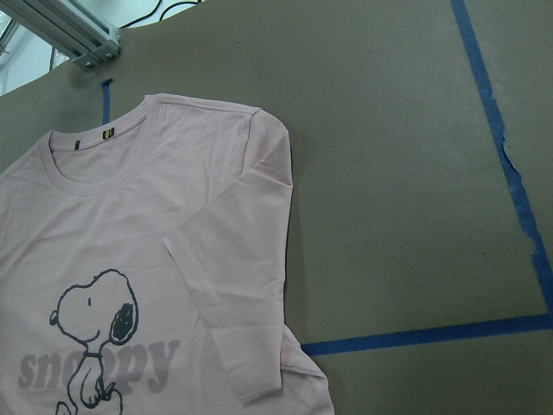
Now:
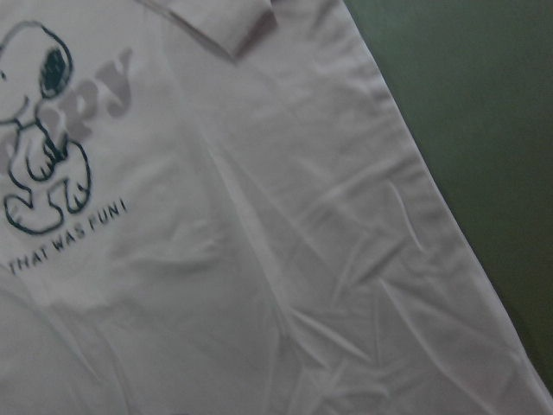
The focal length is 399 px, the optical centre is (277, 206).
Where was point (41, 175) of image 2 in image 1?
[87, 403]
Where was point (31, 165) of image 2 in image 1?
[84, 391]
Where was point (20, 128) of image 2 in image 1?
[87, 353]
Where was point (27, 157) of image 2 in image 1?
[83, 382]
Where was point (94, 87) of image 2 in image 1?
[145, 357]
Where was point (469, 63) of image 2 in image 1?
out of view
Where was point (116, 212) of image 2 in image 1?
out of view
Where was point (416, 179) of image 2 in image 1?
out of view
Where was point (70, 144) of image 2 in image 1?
[114, 392]
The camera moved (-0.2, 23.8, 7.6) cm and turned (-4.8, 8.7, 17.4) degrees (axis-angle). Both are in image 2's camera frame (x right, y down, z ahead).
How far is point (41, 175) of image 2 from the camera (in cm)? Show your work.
Same point in image 1: (87, 403)
Lens distortion: small
With the camera's turn undone = (87, 403) rotated by (4.8, -8.7, -17.4) degrees = (85, 434)
Disparity in y = 434 − 175 = 259 px
Pixels from centre = 434 − 206 = 228 px
Depth = (focal length × move down − pixels from centre × move ahead) ÷ disparity = (399 × 23.8 − 228 × 7.6) ÷ 259 = (9496.2 − 1732.8) ÷ 259 = 7763.4 ÷ 259 = 30.0 cm
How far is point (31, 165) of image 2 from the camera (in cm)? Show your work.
Same point in image 1: (84, 391)
Lens distortion: small
With the camera's turn undone = (84, 391) rotated by (4.8, -8.7, -17.4) degrees = (78, 424)
Disparity in y = 424 − 165 = 259 px
Pixels from centre = 424 − 206 = 218 px
Depth = (focal length × move down − pixels from centre × move ahead) ÷ disparity = (399 × 23.8 − 218 × 7.6) ÷ 259 = (9496.2 − 1656.8) ÷ 259 = 7839.4 ÷ 259 = 30.3 cm
